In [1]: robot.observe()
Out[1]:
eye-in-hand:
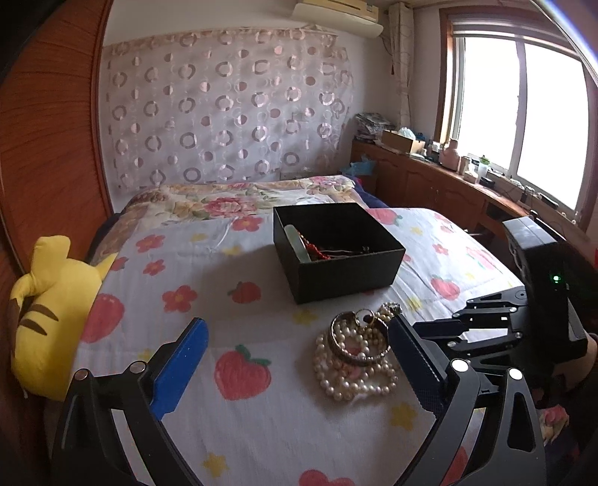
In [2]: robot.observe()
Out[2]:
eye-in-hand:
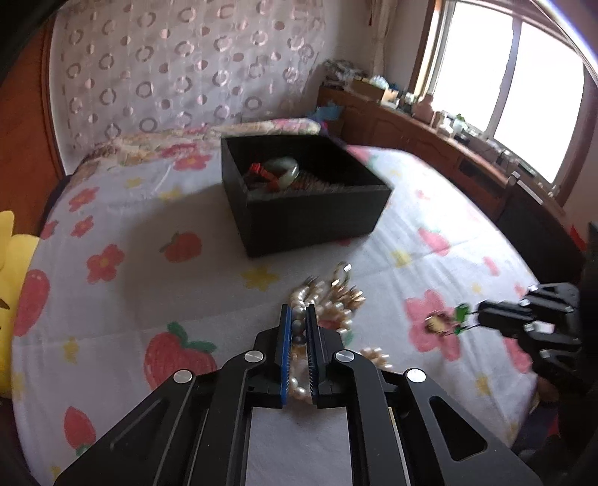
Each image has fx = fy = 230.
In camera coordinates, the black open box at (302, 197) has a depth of 15 cm.
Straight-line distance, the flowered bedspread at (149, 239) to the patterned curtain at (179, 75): 191 cm.
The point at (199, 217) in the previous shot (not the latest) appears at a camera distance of 96 cm.
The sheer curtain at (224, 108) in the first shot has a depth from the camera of 160 cm.
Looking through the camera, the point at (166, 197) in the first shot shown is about 105 cm away.
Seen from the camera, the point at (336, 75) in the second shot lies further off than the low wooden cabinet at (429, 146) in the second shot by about 46 cm.
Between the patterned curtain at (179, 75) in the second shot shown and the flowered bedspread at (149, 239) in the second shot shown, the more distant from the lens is the patterned curtain.
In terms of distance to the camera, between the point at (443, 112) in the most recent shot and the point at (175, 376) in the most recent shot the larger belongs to the point at (443, 112) in the most recent shot.
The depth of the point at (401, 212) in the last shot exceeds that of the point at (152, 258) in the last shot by 10 cm.
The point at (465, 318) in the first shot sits 17 cm from the camera.
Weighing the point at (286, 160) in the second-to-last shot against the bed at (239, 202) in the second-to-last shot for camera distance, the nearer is the bed at (239, 202) in the second-to-last shot.
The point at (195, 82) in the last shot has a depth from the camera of 133 cm.
